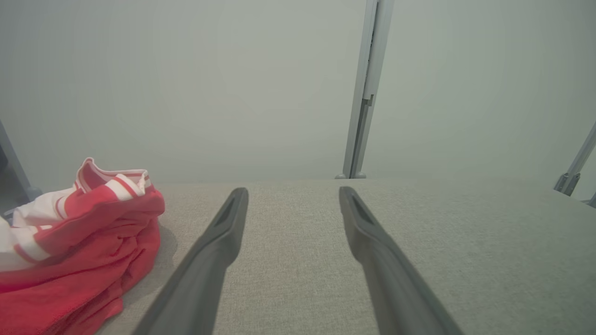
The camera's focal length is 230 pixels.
Prompt: Estimate the camera's range to point (406,16).
Response: It's 60.7 cm away.

Prompt: Is point (208,40) or point (457,232) the nearer one?
Response: Point (457,232) is the nearer one.

Prompt: Camera-to-point (81,116) range?
Response: 57.3 cm, roughly.

Prompt: i need the depth for point (547,129)
Response: Looks like 79.6 cm.

Prompt: Is point (420,259) nearer the camera than point (301,76) is?
Response: yes

